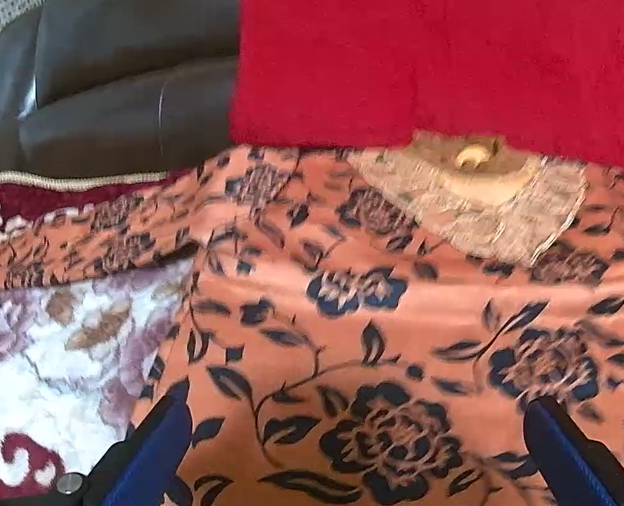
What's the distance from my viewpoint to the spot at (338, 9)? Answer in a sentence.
The distance between the lens and the spot at (338, 9) is 46.8 cm.
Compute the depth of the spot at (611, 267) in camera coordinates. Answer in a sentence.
The estimated depth of the spot at (611, 267) from the camera is 24.5 cm.
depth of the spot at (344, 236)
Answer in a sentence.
From the lens, the spot at (344, 236) is about 32.5 cm away.
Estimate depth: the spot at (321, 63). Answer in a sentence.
The spot at (321, 63) sits 48.4 cm from the camera.
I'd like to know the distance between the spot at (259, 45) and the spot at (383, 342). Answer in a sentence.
The straight-line distance between the spot at (259, 45) and the spot at (383, 342) is 44.3 cm.
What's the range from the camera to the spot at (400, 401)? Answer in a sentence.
Looking through the camera, the spot at (400, 401) is about 20.4 cm away.
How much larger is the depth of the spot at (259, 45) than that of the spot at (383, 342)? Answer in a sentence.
With the spot at (383, 342) set to zero depth, the spot at (259, 45) sits at 25.2 cm.
